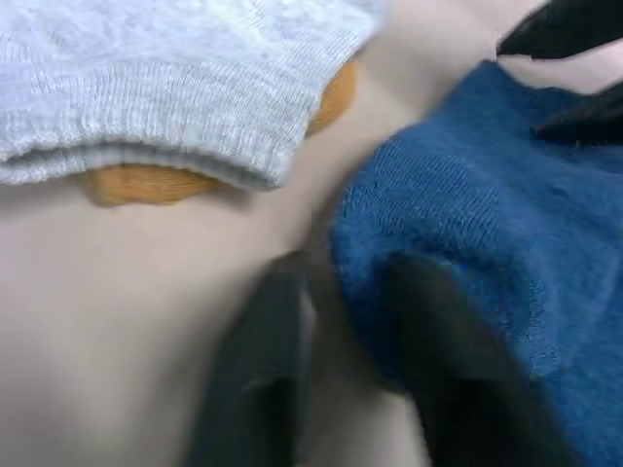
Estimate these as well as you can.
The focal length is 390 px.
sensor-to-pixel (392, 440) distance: 8.4 cm
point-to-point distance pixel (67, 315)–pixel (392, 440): 7.6 cm
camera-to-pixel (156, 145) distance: 9.1 cm
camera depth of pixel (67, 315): 8.2 cm
